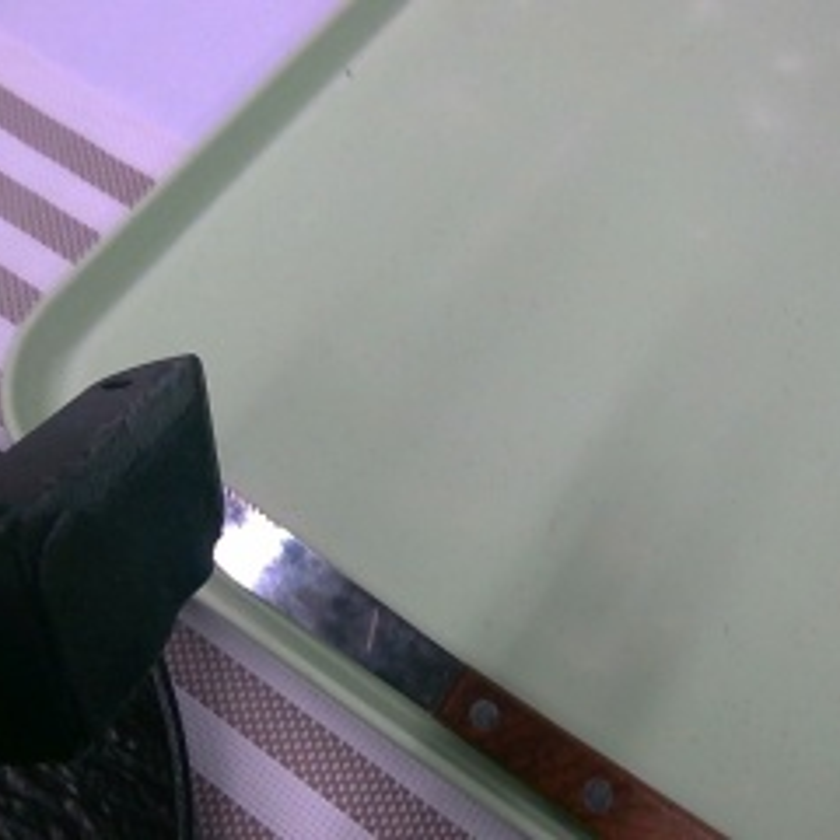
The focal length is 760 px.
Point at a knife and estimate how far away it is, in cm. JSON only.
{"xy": [288, 575], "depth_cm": 17.4}
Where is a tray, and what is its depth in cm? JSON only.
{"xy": [551, 260], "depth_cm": 20.9}
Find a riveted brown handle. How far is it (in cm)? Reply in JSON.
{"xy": [537, 750], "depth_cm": 15.7}
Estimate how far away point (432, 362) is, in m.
0.196
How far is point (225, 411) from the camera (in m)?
0.189
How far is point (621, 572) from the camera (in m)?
0.178
